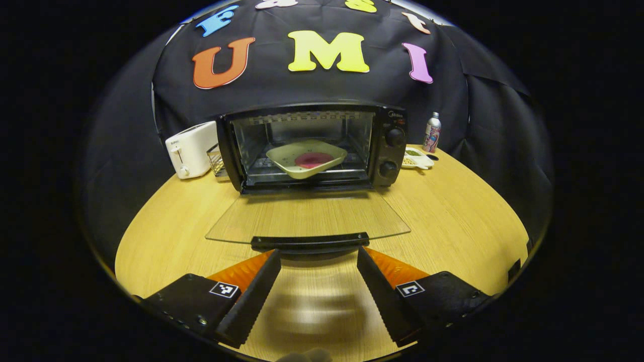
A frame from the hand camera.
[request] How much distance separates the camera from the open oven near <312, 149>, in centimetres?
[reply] Around 35.6 centimetres.
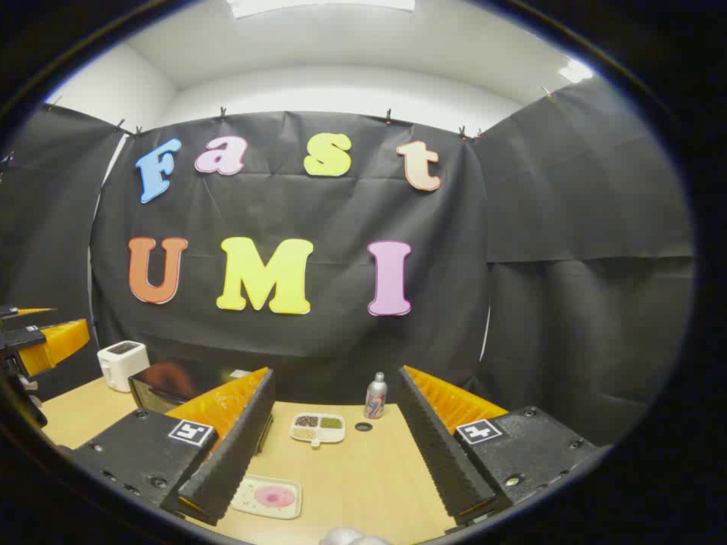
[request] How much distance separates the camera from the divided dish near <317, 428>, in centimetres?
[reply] Around 56.2 centimetres.
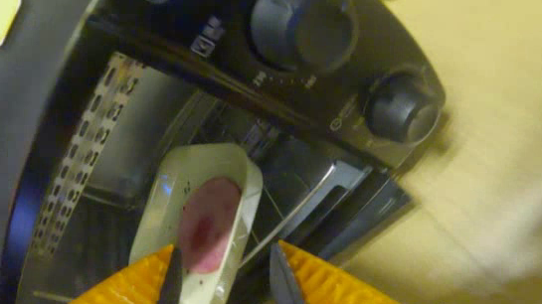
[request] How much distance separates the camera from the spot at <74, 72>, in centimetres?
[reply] Around 8.4 centimetres.
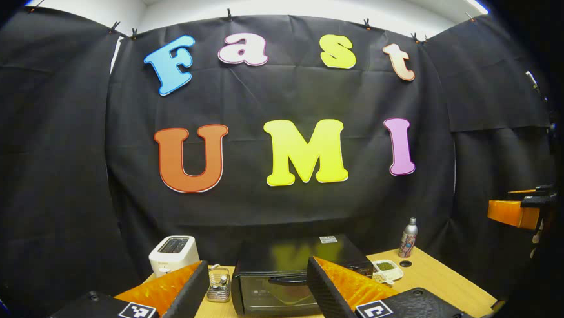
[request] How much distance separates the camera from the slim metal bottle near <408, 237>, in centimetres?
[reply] Around 61.8 centimetres.
